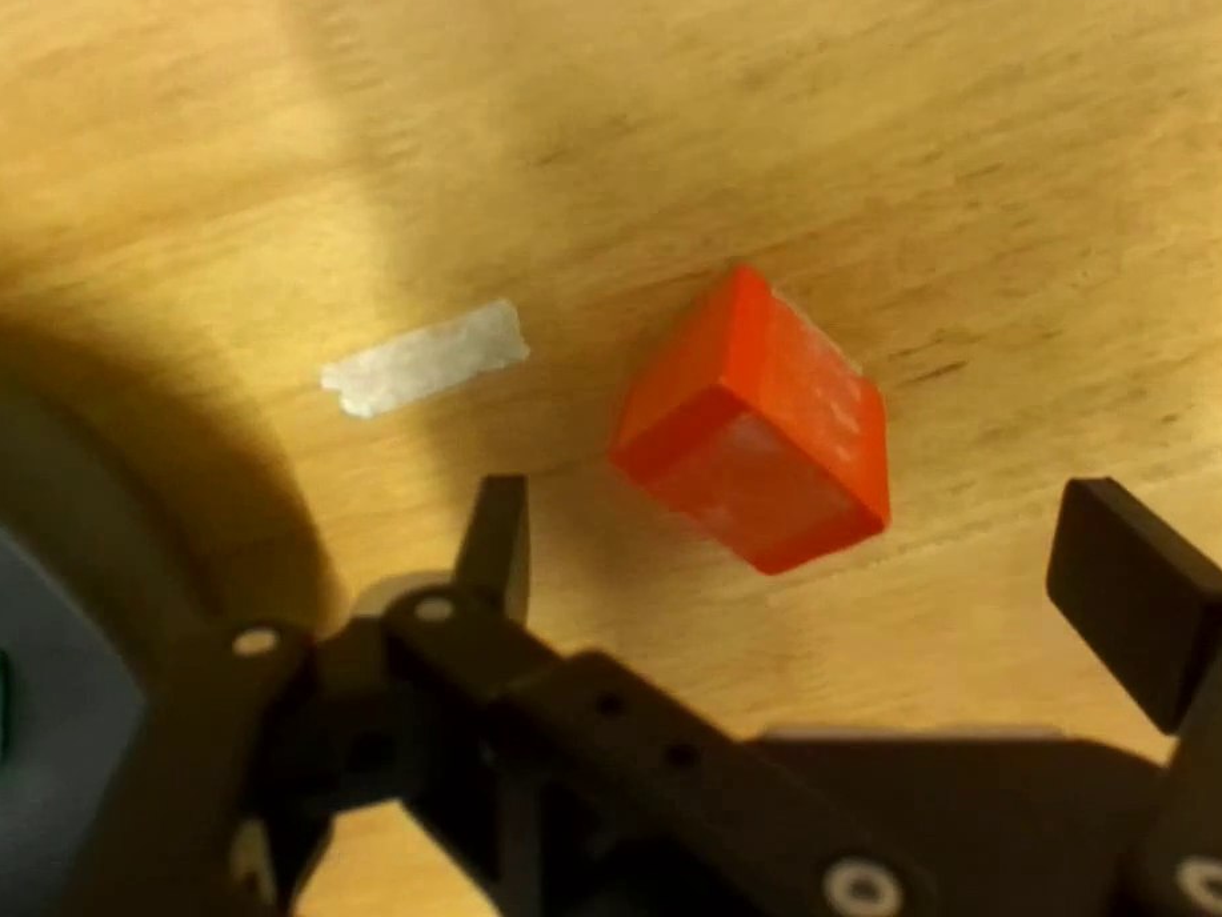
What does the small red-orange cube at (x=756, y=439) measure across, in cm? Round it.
Close to 5 cm.
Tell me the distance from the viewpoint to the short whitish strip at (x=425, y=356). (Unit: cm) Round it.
Its depth is about 19 cm.
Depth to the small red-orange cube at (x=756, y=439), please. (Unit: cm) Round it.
That's 15 cm.
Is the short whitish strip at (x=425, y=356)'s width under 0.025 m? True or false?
True.
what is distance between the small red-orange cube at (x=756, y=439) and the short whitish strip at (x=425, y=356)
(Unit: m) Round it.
About 0.08 m apart.
